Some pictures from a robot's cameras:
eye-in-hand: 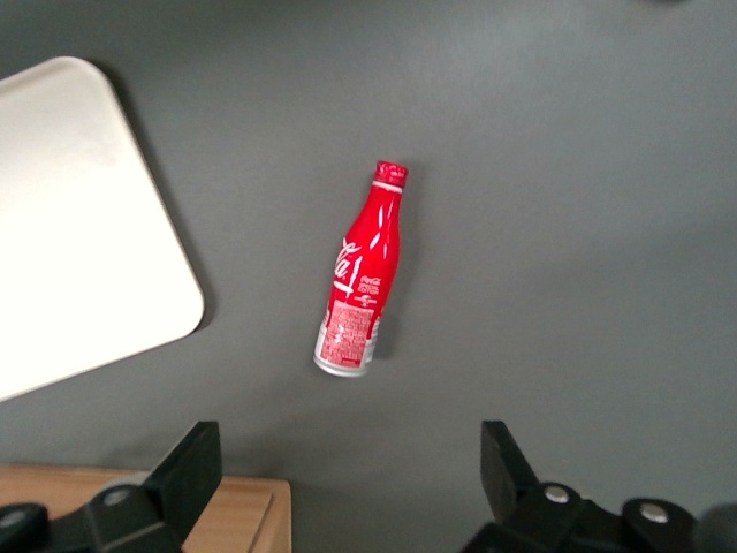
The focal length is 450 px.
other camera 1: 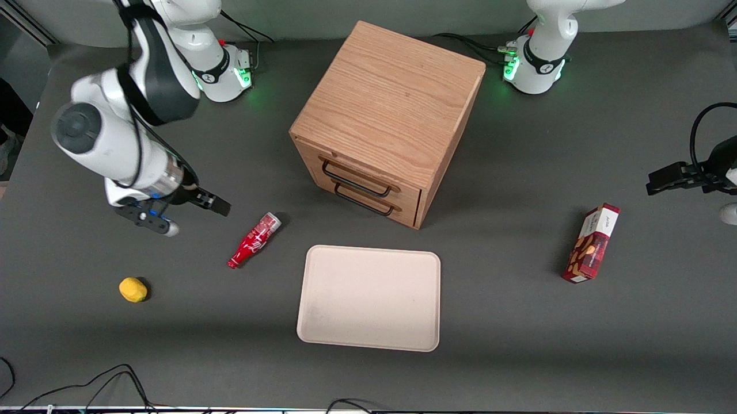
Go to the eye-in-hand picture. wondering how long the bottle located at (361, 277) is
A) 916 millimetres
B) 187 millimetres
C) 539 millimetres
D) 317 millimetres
B) 187 millimetres

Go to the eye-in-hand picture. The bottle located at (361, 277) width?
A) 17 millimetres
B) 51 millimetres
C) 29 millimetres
B) 51 millimetres

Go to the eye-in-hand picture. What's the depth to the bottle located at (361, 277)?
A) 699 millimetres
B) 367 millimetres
B) 367 millimetres

